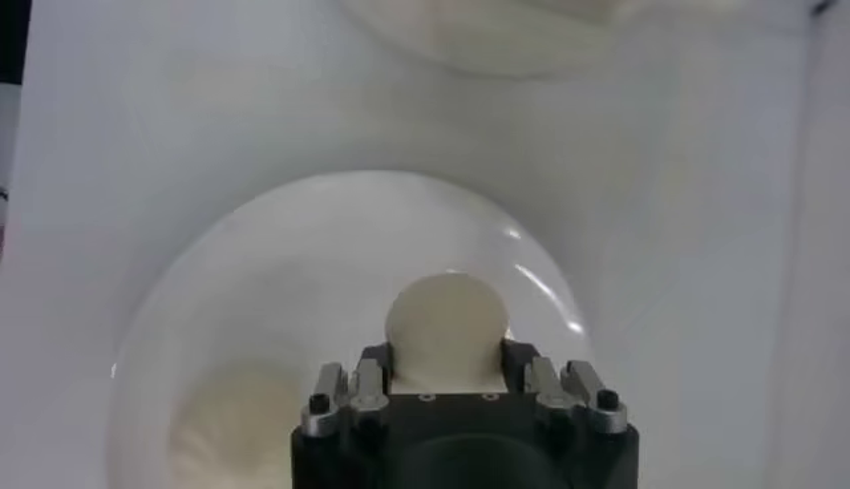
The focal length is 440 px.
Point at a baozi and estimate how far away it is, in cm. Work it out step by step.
Location: (448, 326)
Endpoints: (385, 332), (508, 332)
Span in pixels = 508 - 385 = 123 px
Real span ≈ 6.3 cm
Distance = focal length * real span / span in pixels = 440 * 6.3 / 123 = 22.5 cm
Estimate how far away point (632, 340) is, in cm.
35.9
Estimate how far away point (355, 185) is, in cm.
27.7
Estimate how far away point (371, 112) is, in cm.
30.5
